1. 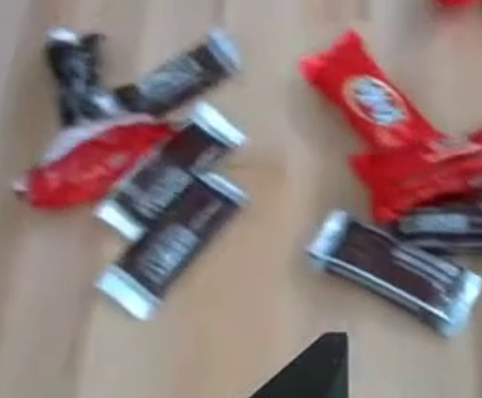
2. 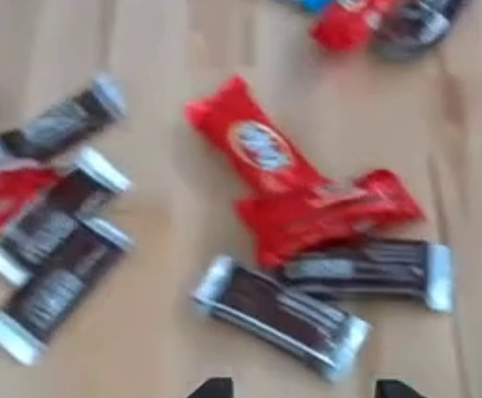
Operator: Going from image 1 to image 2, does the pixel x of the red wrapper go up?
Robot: no
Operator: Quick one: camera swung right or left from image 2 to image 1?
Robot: left
